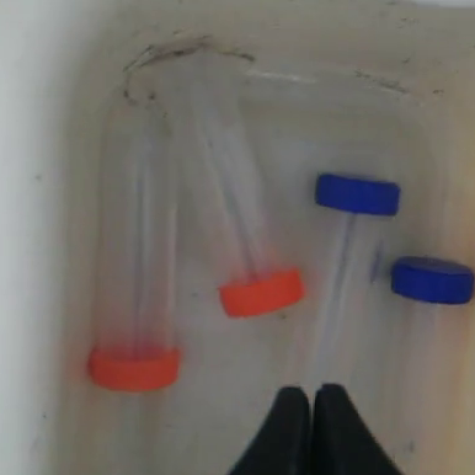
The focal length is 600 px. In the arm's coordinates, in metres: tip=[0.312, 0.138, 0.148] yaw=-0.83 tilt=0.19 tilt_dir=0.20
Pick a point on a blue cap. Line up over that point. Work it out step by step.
Blue cap: at (347, 193)
Spot straight below the gripper: (278, 284)
Error right in the picture ~ 0.028 m
Error up in the picture ~ 0.037 m
Picture right, in the arm's axes = (cos(yaw), sin(yaw)) = (cos(-0.83), sin(-0.83)) = (0.675, -0.738)
Picture up, in the arm's axes = (-sin(yaw), cos(yaw)) = (0.738, 0.675)
Move = error right * picture right + error up * picture up = 0.028 * (0.675, -0.738) + 0.037 * (0.738, 0.675) = (0.046, 0.004) m
New position = tip + move = (0.312, 0.138) + (0.046, 0.004) = (0.358, 0.142) m
Distance to move = sqrt(0.046**2 + 0.004**2) = 0.046 m
Lined up before the move (within 0.02 m)? 0.046 >= 0.02, so no
